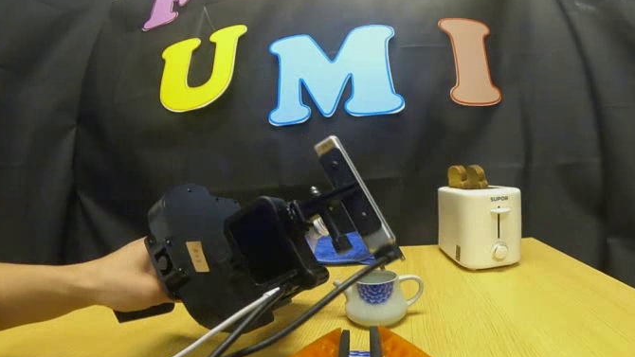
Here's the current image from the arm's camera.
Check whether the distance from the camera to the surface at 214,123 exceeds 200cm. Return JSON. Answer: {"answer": false}
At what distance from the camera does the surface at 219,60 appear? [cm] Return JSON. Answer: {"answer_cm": 80.2}
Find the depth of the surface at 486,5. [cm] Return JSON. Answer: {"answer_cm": 66.9}
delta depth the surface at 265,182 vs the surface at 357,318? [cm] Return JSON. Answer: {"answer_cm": 44.0}
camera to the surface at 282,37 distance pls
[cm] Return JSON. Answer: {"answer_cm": 77.5}
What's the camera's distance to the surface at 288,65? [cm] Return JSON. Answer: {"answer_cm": 76.3}
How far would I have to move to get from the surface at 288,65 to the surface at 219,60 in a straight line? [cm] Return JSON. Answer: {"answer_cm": 22.3}
